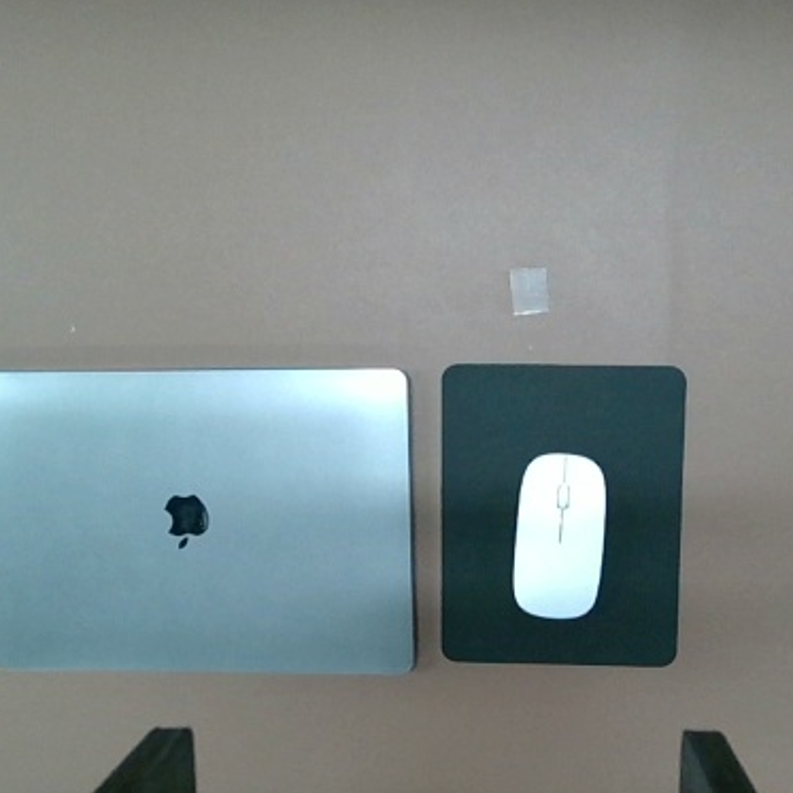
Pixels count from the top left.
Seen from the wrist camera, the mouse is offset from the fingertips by two inches right.
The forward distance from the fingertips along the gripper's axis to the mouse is fifteen inches.
